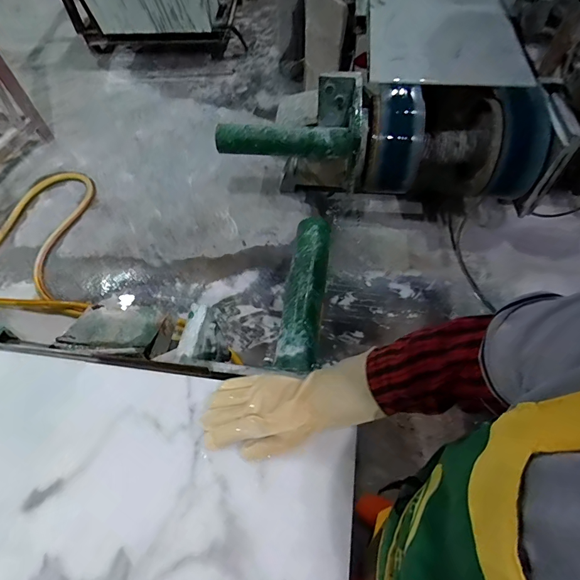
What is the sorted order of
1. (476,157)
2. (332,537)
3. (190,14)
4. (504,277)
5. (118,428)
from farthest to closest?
(190,14)
(504,277)
(476,157)
(118,428)
(332,537)

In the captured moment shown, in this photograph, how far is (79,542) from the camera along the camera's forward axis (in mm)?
500

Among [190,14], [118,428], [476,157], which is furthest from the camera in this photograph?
[190,14]

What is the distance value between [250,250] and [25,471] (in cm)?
124.0

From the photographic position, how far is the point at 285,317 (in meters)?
0.802

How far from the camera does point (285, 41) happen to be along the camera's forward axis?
2421 millimetres

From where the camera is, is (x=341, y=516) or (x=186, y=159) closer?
(x=341, y=516)

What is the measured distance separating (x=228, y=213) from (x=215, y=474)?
57.01 inches

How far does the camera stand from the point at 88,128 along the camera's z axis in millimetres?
2151

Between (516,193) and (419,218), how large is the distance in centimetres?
64.0

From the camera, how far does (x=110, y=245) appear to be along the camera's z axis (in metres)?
1.756

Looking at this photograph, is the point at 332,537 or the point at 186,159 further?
the point at 186,159

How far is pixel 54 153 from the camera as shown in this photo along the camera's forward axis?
6.855ft

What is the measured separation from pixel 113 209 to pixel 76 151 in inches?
20.53

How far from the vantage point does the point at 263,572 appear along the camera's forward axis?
1.571 feet

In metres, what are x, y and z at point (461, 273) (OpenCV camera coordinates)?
(0.730, -0.071, 1.604)

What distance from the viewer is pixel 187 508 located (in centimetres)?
51.7

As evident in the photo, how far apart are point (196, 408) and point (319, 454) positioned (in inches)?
7.85

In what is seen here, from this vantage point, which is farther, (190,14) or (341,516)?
(190,14)

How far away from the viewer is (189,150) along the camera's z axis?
2.089 meters

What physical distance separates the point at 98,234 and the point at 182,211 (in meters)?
0.407

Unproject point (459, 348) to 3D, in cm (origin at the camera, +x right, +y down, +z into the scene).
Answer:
(16.2, 5.5, 36.0)

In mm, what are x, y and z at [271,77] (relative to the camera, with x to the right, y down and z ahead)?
(-119, -1370, 2433)
